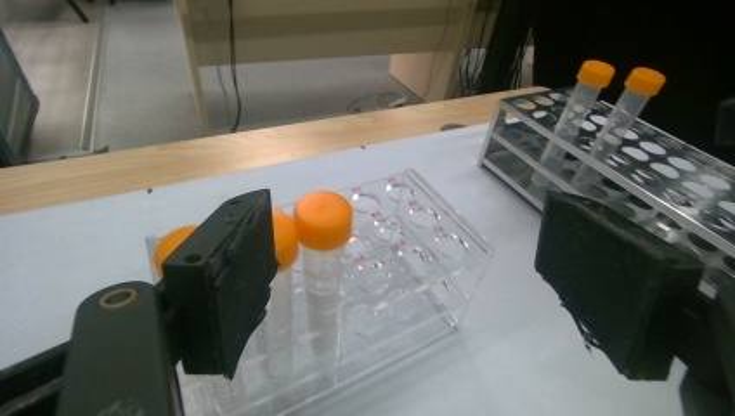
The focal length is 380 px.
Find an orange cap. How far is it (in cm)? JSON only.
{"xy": [323, 212], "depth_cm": 13.0}
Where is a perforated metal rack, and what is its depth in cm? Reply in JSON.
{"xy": [664, 184], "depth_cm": 25.5}
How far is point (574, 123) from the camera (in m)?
0.290
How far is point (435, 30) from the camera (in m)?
1.610
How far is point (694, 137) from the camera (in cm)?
95.4
